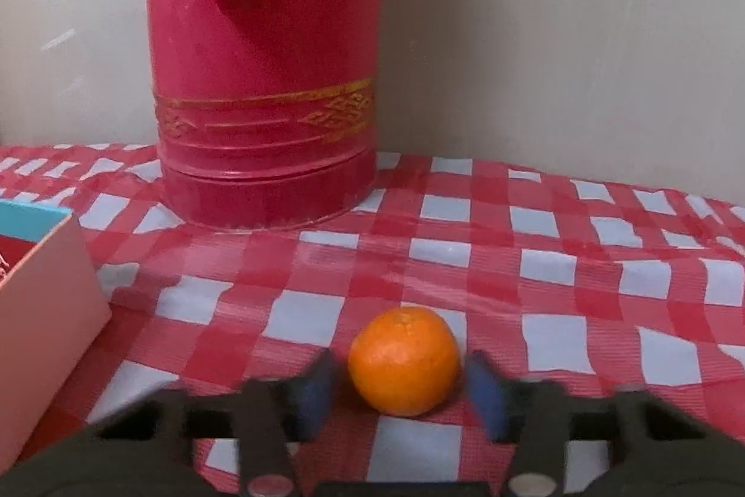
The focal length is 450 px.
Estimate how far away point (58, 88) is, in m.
0.371
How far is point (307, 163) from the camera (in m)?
0.242
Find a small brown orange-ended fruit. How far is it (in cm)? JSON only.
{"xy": [402, 359], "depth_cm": 14.1}
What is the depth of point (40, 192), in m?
0.276
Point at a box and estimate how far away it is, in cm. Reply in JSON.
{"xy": [27, 351], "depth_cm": 12.1}
